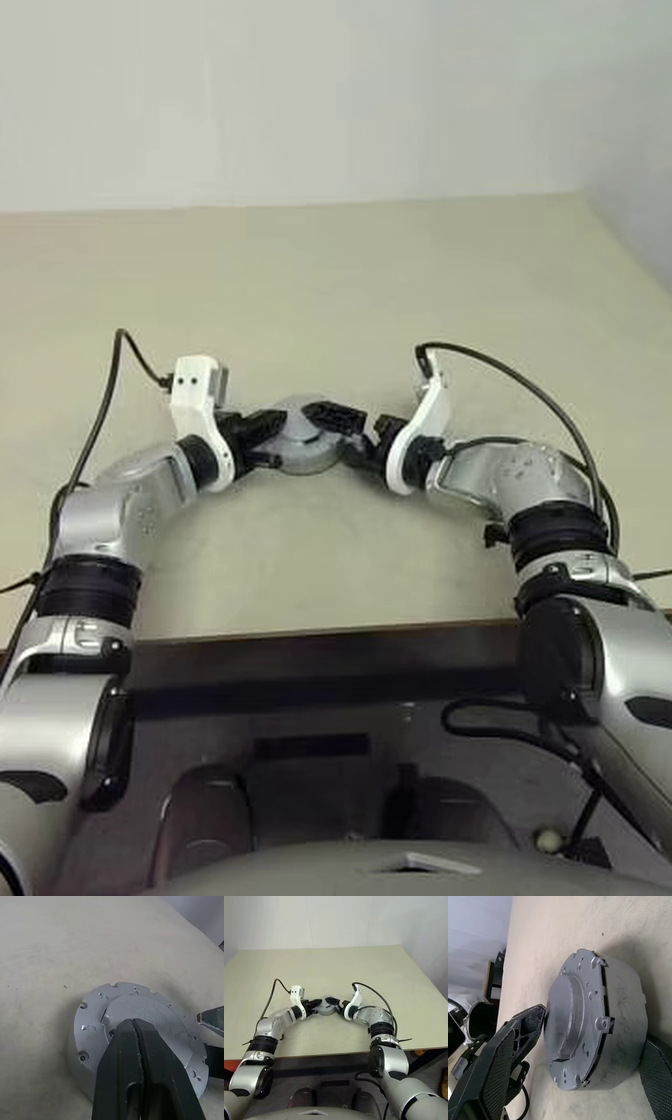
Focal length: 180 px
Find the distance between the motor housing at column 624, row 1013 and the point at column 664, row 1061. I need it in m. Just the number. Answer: 0.024
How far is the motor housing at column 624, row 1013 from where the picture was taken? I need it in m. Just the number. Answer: 0.078
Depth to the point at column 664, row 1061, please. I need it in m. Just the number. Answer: 0.072
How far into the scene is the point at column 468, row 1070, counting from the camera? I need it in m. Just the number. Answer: 0.068
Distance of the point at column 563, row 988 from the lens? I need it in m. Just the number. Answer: 0.105
